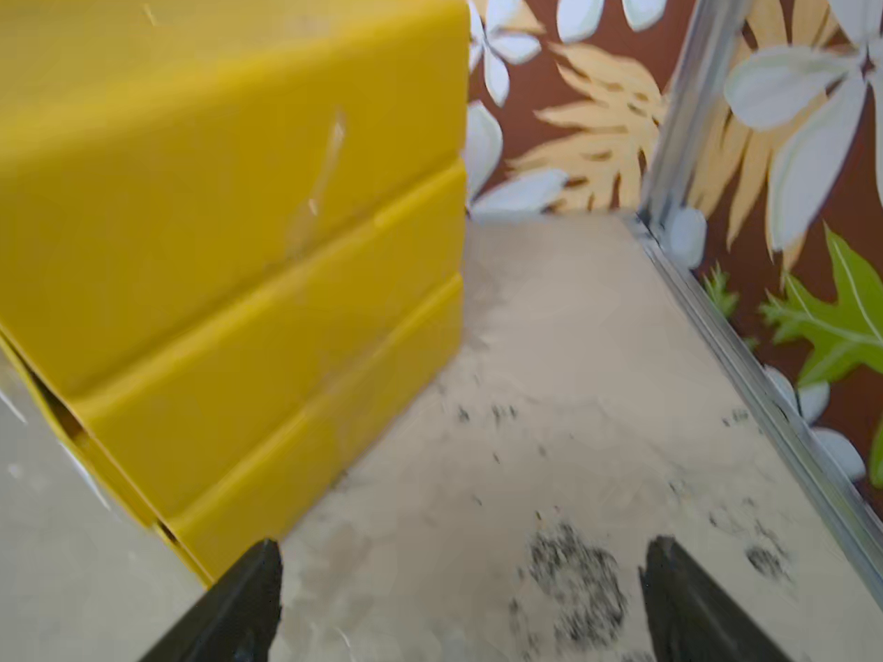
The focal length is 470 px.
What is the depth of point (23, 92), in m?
0.121
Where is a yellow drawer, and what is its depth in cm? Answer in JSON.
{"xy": [186, 411], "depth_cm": 16.6}
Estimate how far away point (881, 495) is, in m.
0.327
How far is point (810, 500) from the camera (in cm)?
28.9
